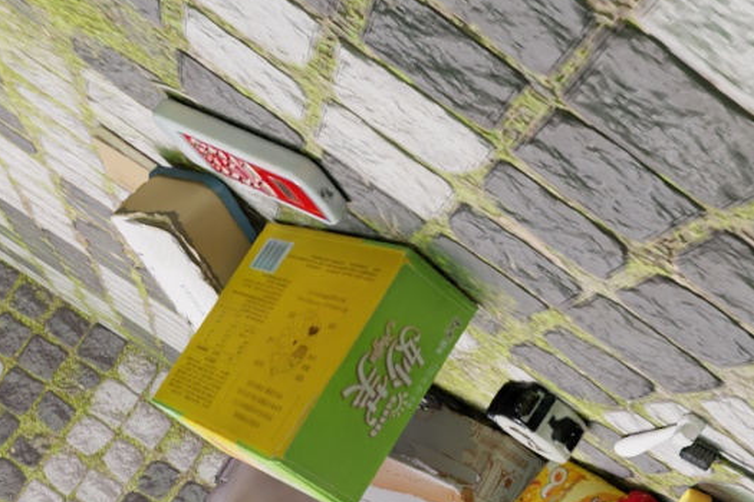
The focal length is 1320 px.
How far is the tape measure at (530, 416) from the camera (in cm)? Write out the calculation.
Edges: (497, 391), (576, 449)
Physical span: about 7.1 cm
Span in pixels = sqrt((576 - 497)^2 + (449 - 391)^2) = 98 px
Depth = focal length * physical span / span in pixels = 1320 * 7.1 / 98 = 95.6 cm
